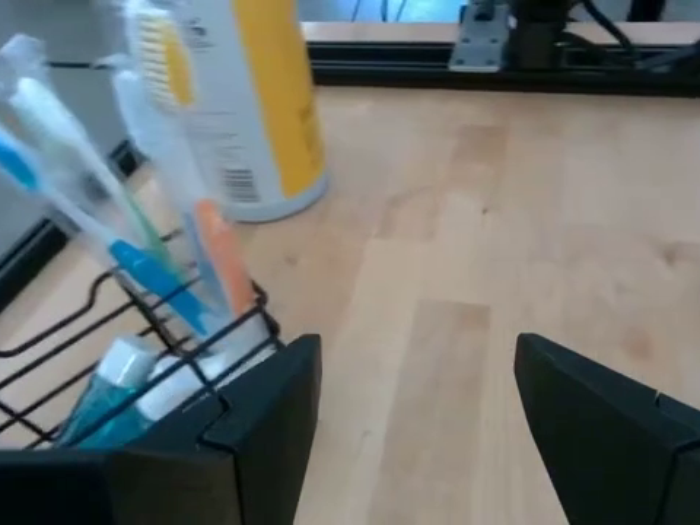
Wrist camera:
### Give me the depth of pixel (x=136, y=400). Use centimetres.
~20.4 centimetres

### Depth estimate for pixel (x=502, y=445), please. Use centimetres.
~24.0 centimetres

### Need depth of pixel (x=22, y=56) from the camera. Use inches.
~7.4 inches

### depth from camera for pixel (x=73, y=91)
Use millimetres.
~2597 millimetres

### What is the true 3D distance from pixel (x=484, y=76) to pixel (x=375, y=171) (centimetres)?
~17.0 centimetres

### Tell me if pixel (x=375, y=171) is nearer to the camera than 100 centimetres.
yep

